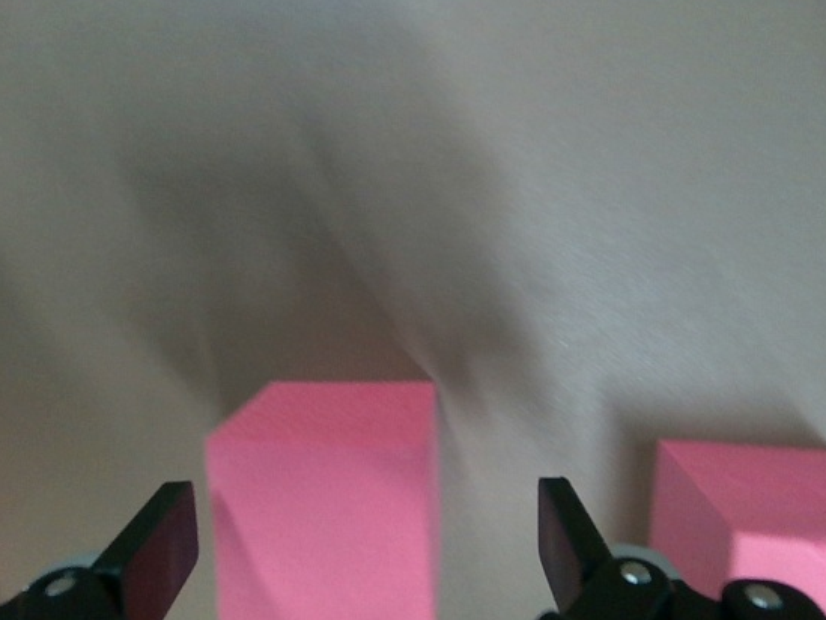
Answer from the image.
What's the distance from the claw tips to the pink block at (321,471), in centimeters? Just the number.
2.1
